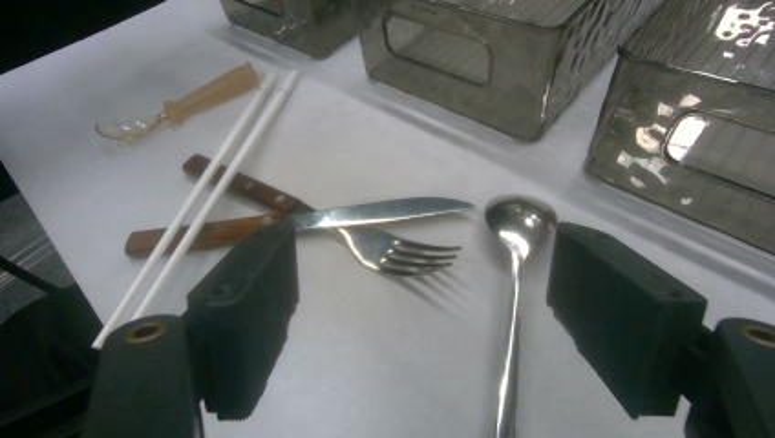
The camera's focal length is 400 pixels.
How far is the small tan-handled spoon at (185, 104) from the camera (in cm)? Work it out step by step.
Actual size ≈ 12.2 cm
Endpoints: (107, 136), (256, 76)
Apparent size = sqrt((256 - 107)^2 + (136 - 76)^2) = 161 px
Depth = focal length * actual size / apparent size = 400 * 12.2 / 161 = 30.3 cm
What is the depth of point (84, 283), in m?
0.232
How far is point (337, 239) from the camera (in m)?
0.226
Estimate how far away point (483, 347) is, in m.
0.180
